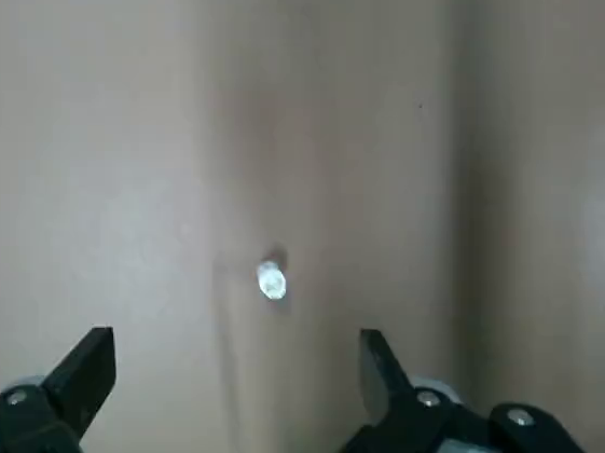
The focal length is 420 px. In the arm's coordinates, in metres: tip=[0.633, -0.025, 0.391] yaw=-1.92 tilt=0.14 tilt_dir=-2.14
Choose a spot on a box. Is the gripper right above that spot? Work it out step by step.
Box: pixel (272, 282)
Going straight down, the gripper lands at: (219, 192)
Offset right in the image ≈ 0.060 m
Offset up in the image ≈ -0.105 m
Image right, in the arm's axes = (cos(yaw), sin(yaw)) = (cos(-1.92), sin(-1.92)) = (-0.342, -0.940)
Image up, in the arm's axes = (-sin(yaw), cos(yaw)) = (0.940, -0.342)
Move = offset right × image right + offset up × image up = 0.060 × (-0.342, -0.940) + (-0.105) × (0.940, -0.342) = (-0.119, -0.020) m
New position = tip + move = (0.633, -0.025) + (-0.119, -0.020) = (0.514, -0.045) m
Distance to move = √((-0.119)² + (-0.020)²) = 0.121 m
Lined up (within 0.02 m)? 0.121 ≥ 0.02, so no
